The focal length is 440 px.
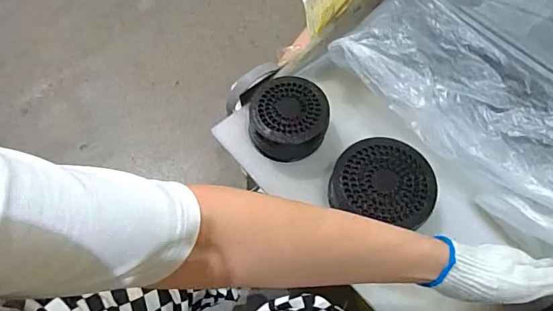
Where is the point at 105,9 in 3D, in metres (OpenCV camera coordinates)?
(-0.504, -0.431, 1.291)

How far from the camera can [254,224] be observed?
1.069ft

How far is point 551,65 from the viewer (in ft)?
1.731

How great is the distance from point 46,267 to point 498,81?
0.522m

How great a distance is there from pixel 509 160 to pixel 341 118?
219mm

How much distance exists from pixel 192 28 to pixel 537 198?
1017 millimetres

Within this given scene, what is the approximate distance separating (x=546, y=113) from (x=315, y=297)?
1.128 feet

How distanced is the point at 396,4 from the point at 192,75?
2.247ft

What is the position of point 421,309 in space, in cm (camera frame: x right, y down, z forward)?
(16.4, 17.5, 49.7)

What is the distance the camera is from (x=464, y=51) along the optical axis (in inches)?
21.92

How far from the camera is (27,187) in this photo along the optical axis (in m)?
0.239

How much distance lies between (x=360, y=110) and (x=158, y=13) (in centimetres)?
88.0

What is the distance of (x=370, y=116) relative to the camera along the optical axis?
24.43 inches

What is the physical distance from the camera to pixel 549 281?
0.384m

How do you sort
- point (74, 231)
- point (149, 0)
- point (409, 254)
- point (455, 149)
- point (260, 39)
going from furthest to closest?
point (149, 0)
point (260, 39)
point (455, 149)
point (409, 254)
point (74, 231)

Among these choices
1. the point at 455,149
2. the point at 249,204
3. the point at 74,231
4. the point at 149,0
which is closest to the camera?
the point at 74,231

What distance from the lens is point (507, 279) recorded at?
0.382m

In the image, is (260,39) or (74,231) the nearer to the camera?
(74,231)

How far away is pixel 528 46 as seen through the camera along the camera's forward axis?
54.2cm

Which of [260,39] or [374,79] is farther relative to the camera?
[260,39]

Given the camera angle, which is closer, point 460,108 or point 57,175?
point 57,175

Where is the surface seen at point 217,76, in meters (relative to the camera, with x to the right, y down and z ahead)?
(-0.152, -0.204, 1.135)

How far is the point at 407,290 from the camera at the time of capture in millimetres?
505
